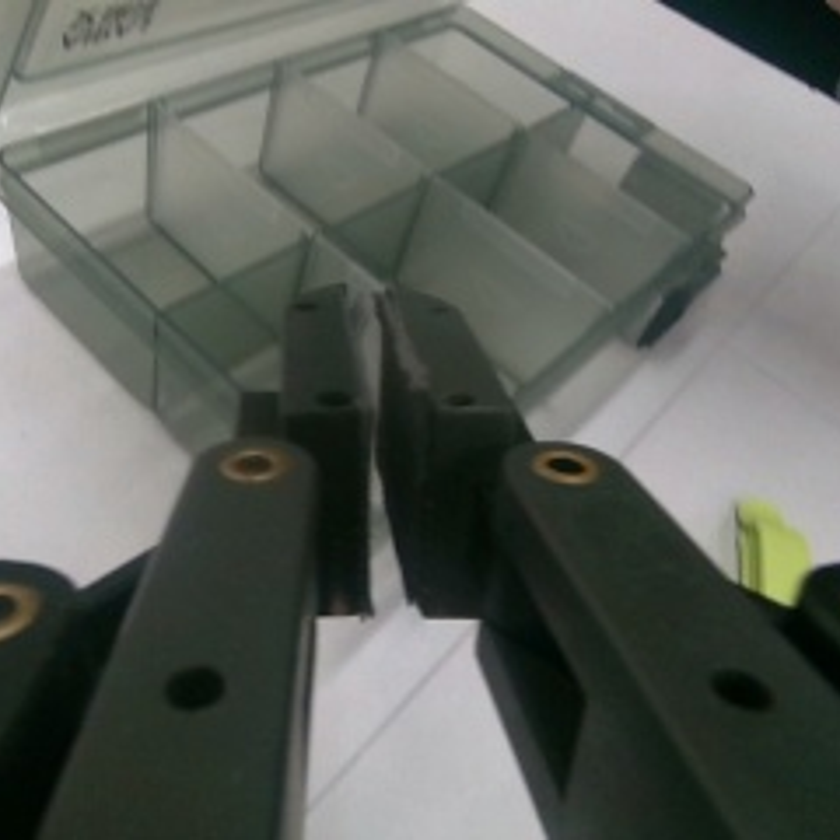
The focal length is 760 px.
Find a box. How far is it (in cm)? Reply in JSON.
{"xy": [257, 152], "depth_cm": 25.9}
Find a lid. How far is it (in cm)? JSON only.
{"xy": [75, 61], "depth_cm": 19.0}
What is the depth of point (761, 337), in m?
0.270
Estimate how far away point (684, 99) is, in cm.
37.5
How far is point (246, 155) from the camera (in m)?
0.256
